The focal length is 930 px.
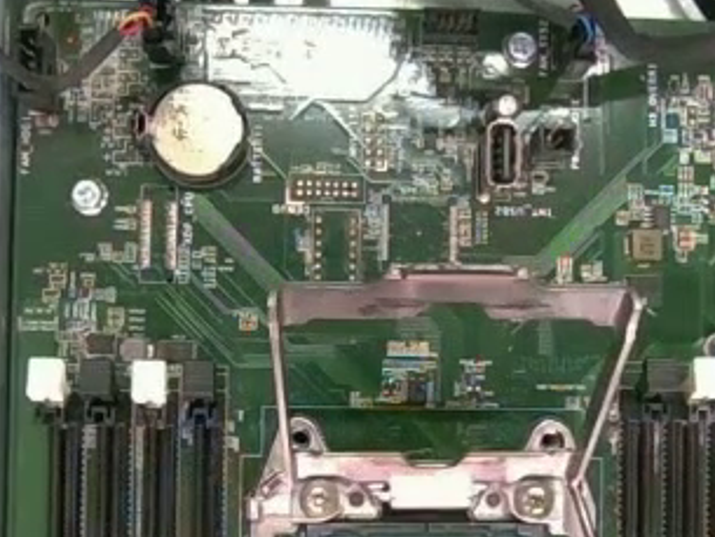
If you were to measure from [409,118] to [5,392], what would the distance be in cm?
10.8

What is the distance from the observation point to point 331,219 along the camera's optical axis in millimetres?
211

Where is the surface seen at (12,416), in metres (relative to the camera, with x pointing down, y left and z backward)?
(0.032, 0.075, -0.203)

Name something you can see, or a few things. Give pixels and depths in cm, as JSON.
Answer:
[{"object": "green motherboard", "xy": [357, 205], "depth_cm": 21.1}, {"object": "socket", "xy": [289, 507], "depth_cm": 20.0}]

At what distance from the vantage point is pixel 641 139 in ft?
0.703

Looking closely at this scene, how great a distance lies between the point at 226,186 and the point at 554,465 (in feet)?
0.315

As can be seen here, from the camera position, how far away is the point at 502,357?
0.208 m

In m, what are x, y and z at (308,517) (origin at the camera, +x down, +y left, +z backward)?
(0.054, 0.011, -0.197)

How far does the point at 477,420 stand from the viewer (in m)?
0.206

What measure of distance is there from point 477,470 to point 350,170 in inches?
2.86

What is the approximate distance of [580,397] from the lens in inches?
8.13

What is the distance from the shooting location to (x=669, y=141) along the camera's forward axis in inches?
8.44

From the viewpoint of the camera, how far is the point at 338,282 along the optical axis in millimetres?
209

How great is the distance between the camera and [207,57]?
0.214 meters

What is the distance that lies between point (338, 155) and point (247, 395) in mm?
57
